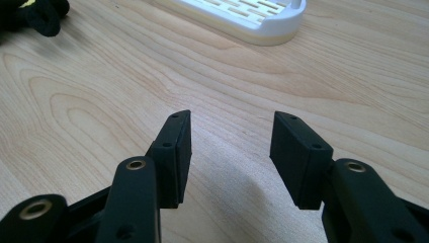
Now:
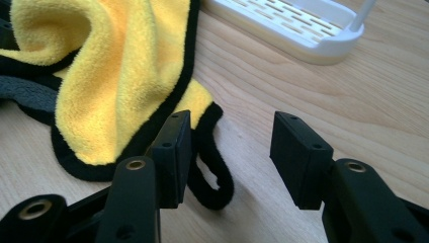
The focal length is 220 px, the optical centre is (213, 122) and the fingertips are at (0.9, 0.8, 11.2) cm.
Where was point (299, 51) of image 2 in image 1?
[246, 34]
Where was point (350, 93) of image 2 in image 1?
[297, 70]
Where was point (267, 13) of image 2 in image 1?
[214, 1]
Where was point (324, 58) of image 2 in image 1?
[270, 38]
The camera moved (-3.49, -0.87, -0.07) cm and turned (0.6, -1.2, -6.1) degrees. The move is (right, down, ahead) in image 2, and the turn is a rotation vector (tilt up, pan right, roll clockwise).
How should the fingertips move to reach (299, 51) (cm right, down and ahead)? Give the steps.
In image 1: (246, 34)
Lens distortion: small
With the camera's turn undone = (246, 34) rotated by (-0.6, 1.2, 6.1) degrees = (260, 41)
Disparity in x = 260 - 299 = -39 px
Pixels from centre = 260 - 213 = 47 px
Depth = (focal length * move right - pixels from centre * move ahead) / disparity = (220 * (-3.49) - 47 * (-0.07)) / (-39) = (-767.8 - (-3.29)) / (-39) = -764.51 / (-39) = 19.6 cm
Right of the camera = (x - centre x) * depth / focal length = (299 - 213) * 19.6 / 220 = 7.7 cm
Down from the camera = (y - centre y) * depth / focal length = (51 - 122) * 19.6 / 220 = -6.3 cm
From the fingertips = (right, down, depth) - fingertips = (7.7, -6.3, 19.6) - (0.9, 0.8, 11.2) = (6.8, -7.1, 8.4) cm
Between the fingers? no
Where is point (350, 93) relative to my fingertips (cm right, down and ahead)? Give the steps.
In image 1: (297, 70)
Lens distortion: small
With the camera's turn undone = (297, 70) rotated by (-0.6, 1.2, 6.1) degrees = (307, 82)
Disparity in x = 307 - 350 = -43 px
Pixels from centre = 307 - 213 = 94 px
Depth = (focal length * move right - pixels from centre * move ahead) / disparity = (220 * (-3.49) - 94 * (-0.07)) / (-43) = (-767.8 - (-6.58)) / (-43) = -761.22 / (-43) = 17.7 cm
Right of the camera = (x - centre x) * depth / focal length = (350 - 213) * 17.7 / 220 = 11.0 cm
Down from the camera = (y - centre y) * depth / focal length = (93 - 122) * 17.7 / 220 = -2.3 cm
From the fingertips = (right, down, depth) - fingertips = (11.0, -2.3, 17.7) - (0.9, 0.8, 11.2) = (10.1, -3.1, 6.5) cm
Between the fingers? no
